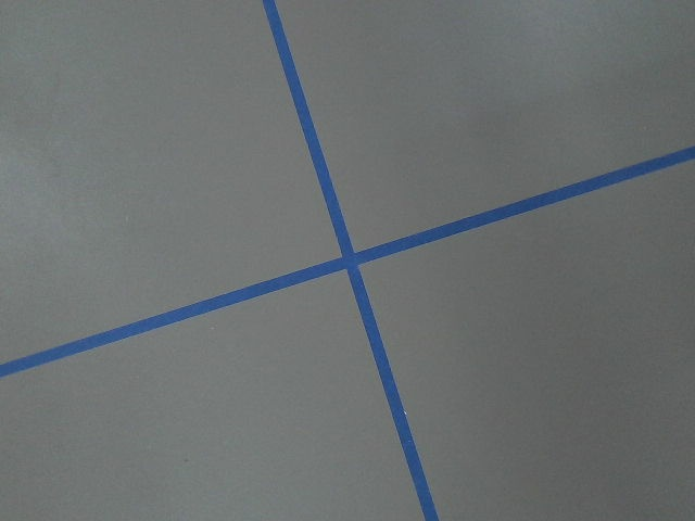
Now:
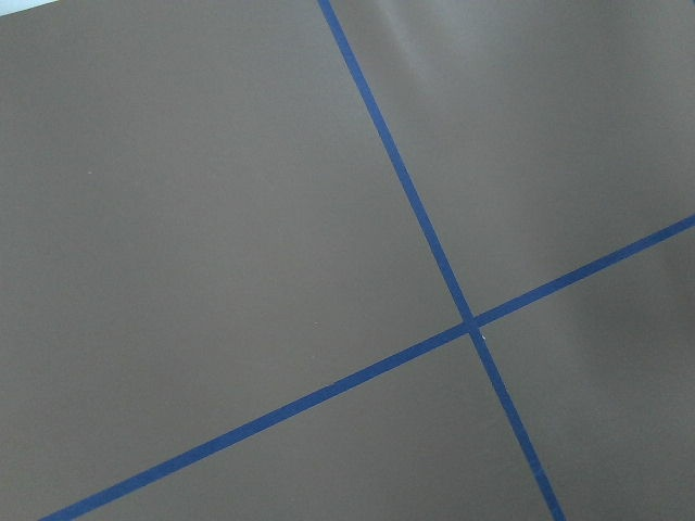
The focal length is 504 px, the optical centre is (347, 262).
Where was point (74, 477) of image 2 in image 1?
[415, 212]
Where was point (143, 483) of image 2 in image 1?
[475, 226]
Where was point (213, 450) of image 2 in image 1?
[541, 206]
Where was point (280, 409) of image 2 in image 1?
[608, 176]
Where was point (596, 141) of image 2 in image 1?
out of view
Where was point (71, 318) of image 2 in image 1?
[415, 71]
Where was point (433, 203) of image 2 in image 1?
out of view
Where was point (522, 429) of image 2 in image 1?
out of view
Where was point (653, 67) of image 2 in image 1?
out of view
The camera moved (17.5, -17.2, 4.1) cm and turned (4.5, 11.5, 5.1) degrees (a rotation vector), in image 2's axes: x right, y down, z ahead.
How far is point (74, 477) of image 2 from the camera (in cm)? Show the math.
In image 1: (415, 212)
Lens distortion: small
Corrected for the turn = (415, 212) rotated by (-4.5, -11.5, -5.1) degrees = (310, 251)
Parallax in x = 310 − 74 = 236 px
Pixels from centre = 310 − 347 = -37 px
Depth = (focal length × move right − pixels from centre × move ahead) / parallax = (504 × 17.5 − (-37) × 4.1) / 236 = (8820 − (-151.7)) / 236 = 8971.7 / 236 = 38.0 cm
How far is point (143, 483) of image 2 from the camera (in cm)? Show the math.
In image 1: (475, 226)
Lens distortion: small
Corrected for the turn = (475, 226) rotated by (-4.5, -11.5, -5.1) degrees = (369, 260)
Parallax in x = 369 − 143 = 226 px
Pixels from centre = 369 − 347 = 22 px
Depth = (focal length × move right − pixels from centre × move ahead) / parallax = (504 × 17.5 − 22 × 4.1) / 226 = (8820 − 90.2) / 226 = 8729.8 / 226 = 38.6 cm
